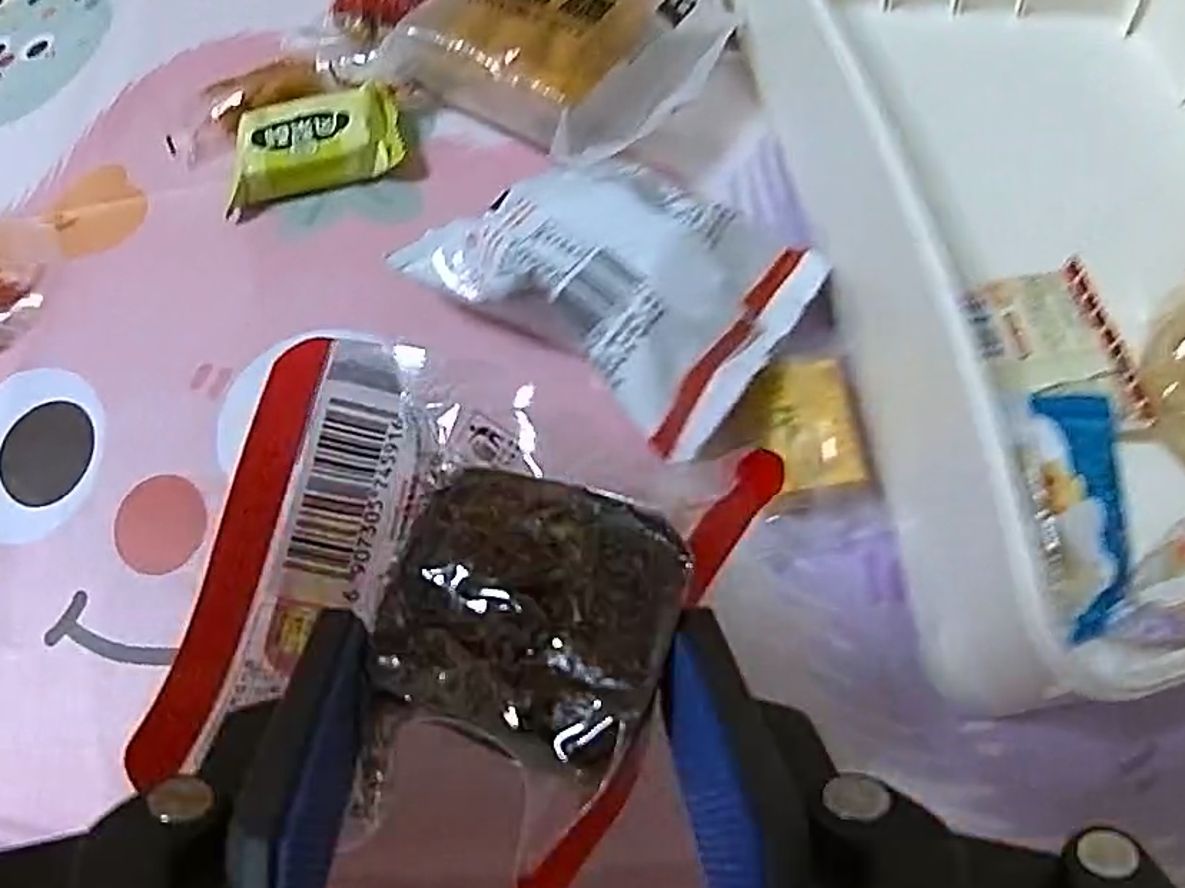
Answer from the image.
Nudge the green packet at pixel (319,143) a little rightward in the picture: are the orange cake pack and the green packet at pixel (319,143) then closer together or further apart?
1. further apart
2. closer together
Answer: 2.
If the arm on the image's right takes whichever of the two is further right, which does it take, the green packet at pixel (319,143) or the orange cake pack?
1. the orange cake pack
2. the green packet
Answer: 1.
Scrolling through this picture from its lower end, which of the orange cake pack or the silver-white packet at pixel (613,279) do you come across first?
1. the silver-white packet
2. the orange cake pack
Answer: 1.
